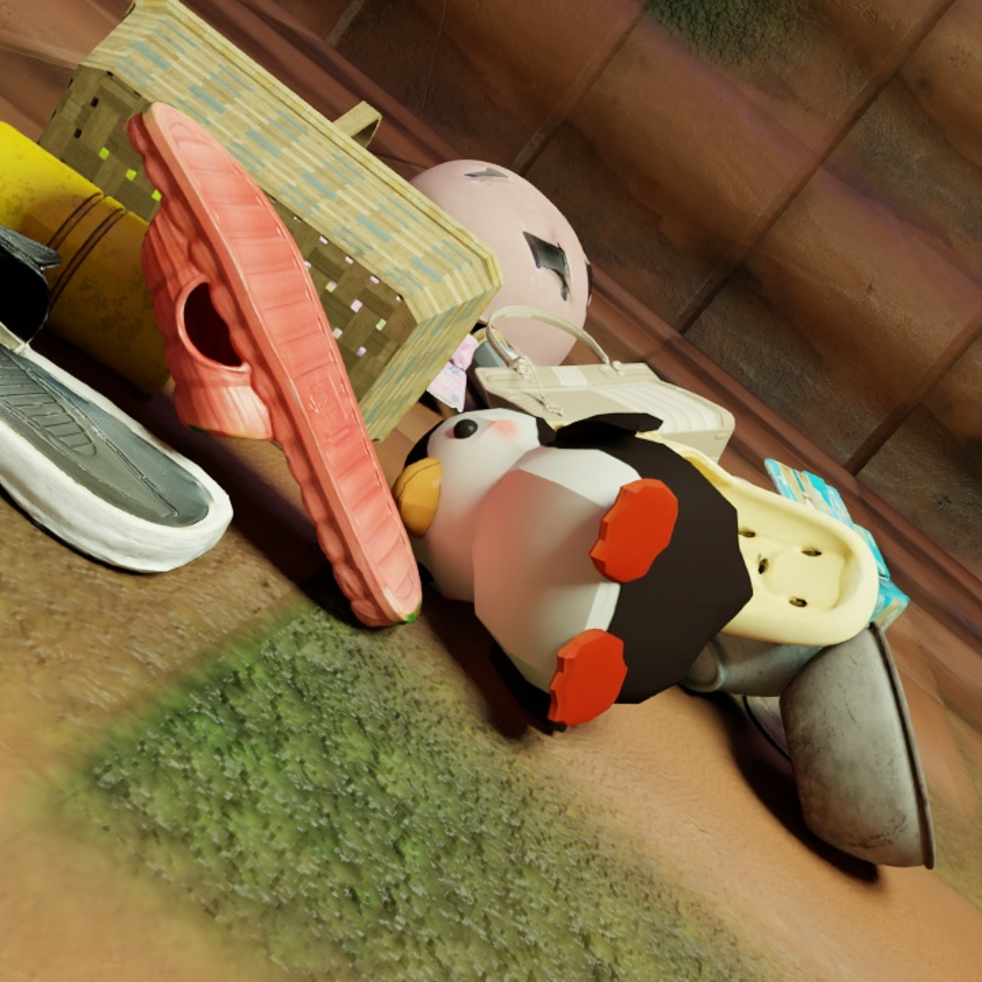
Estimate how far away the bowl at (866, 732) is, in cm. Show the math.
Edge pixels: (870, 624), (927, 868)
True size ≈ 14.7 cm
Apparent size = √((927 - 870)² + (868 - 624)²) = 251 px
Focal length ≈ 1250 px
Distance from the camera = focal length × true size / apparent size = 1250 × 14.7 / 251 = 73.2 cm
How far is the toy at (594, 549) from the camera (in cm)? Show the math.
Edge pixels: (451, 416), (677, 683)
True size ≈ 17.9 cm
Apparent size = √((677 - 451)² + (683 - 416)²) = 350 px
Distance from the camera = focal length × true size / apparent size = 1250 × 17.9 / 350 = 63.9 cm
